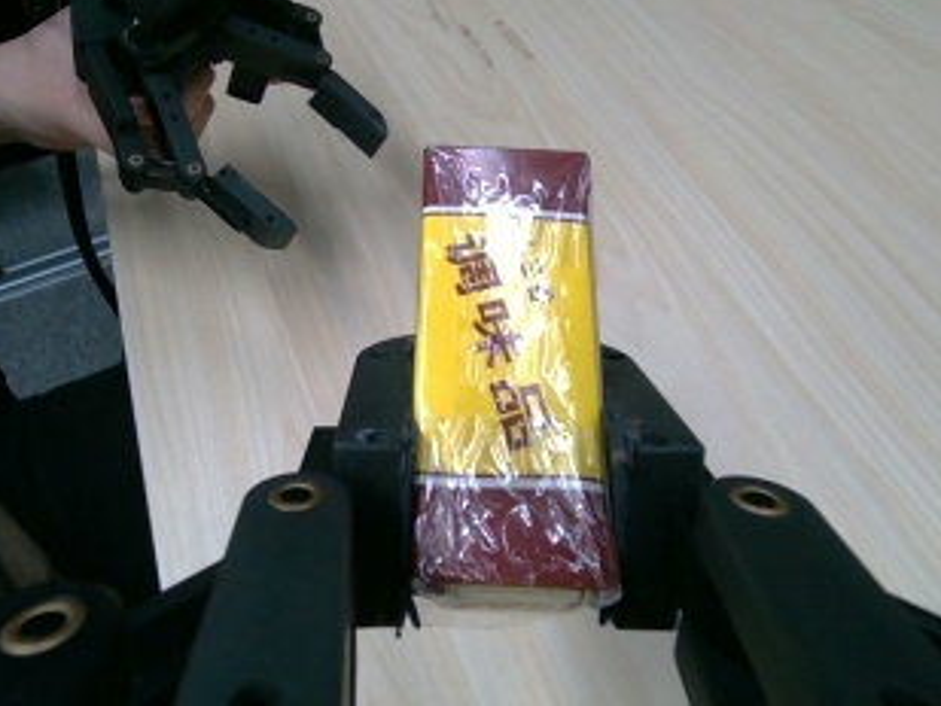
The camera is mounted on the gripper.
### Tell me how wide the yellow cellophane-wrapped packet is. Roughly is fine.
0.02 meters

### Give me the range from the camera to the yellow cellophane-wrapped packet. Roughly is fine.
0.08 meters

